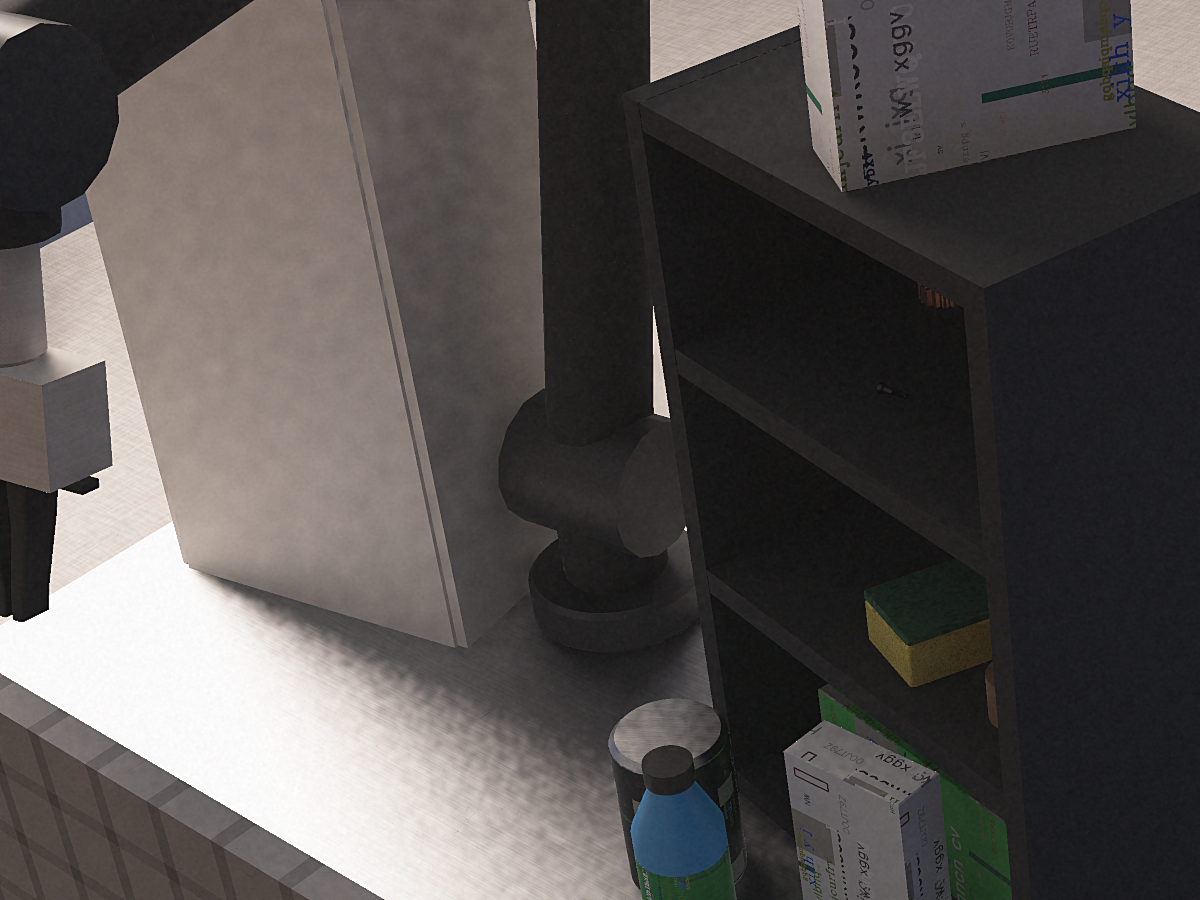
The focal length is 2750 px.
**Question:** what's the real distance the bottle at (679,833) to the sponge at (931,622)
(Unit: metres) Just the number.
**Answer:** 0.19

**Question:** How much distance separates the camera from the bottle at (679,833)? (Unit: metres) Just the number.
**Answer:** 1.58

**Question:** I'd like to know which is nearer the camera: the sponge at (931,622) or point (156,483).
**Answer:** sponge at (931,622)

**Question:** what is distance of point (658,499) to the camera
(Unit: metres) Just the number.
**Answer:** 1.91

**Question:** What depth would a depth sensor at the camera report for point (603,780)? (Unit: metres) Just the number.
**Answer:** 1.83

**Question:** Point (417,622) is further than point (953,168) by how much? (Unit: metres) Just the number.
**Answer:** 0.57

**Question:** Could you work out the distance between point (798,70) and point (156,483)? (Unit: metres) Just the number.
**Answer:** 2.58

